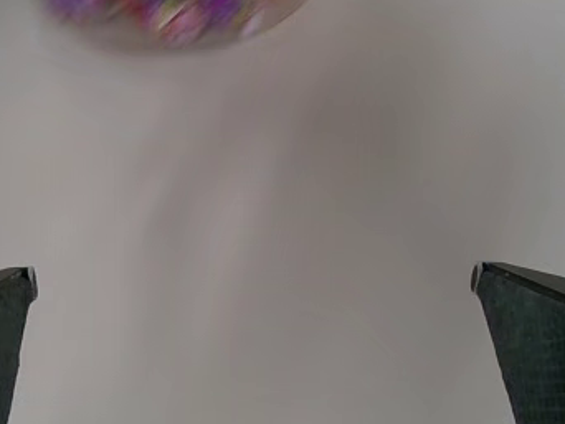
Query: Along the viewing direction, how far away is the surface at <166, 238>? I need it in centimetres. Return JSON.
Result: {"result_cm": 21.5}
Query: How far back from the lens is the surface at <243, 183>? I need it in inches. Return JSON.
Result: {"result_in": 9.0}
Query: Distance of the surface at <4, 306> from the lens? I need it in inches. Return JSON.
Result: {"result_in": 3.4}
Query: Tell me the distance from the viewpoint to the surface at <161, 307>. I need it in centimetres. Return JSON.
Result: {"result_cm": 19.5}
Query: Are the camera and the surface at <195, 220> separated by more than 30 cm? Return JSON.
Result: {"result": false}
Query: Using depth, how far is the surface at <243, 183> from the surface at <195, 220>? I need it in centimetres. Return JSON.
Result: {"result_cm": 2.2}
